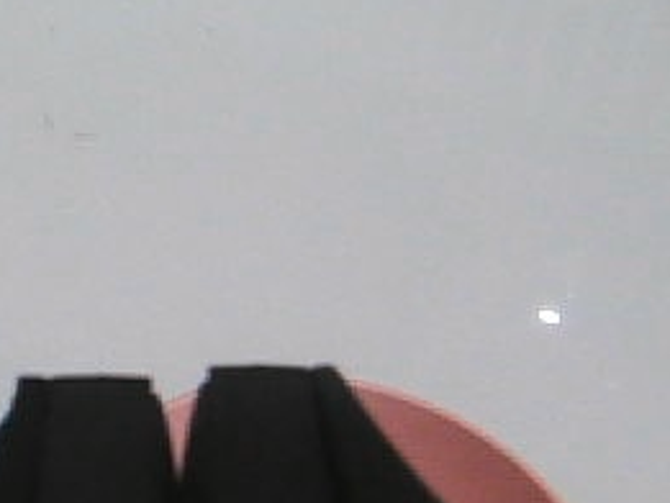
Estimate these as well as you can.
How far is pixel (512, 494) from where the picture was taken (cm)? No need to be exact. 37 cm
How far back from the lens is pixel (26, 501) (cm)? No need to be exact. 9 cm
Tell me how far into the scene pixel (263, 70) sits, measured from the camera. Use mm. 658 mm
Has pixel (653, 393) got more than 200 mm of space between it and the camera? Yes
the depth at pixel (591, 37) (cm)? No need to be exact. 74 cm
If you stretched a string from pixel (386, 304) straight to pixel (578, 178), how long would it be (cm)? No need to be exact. 15 cm
